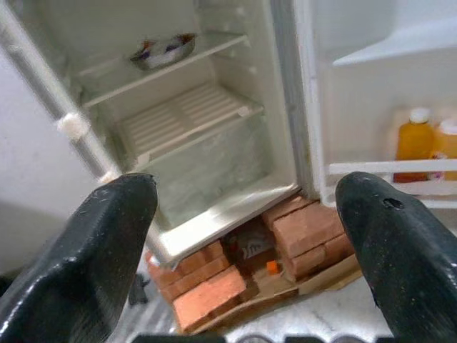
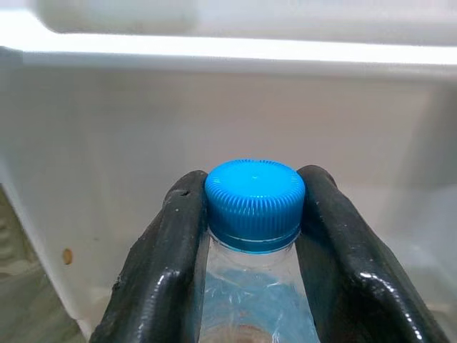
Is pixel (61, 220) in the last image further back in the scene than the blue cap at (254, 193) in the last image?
yep
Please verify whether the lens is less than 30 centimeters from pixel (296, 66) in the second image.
yep
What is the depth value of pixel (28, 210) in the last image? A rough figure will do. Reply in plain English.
Along the camera's viewing axis, pixel (28, 210) in the last image is 18 centimeters out.
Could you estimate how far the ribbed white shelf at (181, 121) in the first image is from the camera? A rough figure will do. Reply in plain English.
The camera sees the ribbed white shelf at (181, 121) in the first image at a depth of 76 centimeters.
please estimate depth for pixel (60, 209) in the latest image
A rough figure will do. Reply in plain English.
The camera sees pixel (60, 209) in the latest image at a depth of 21 centimeters.
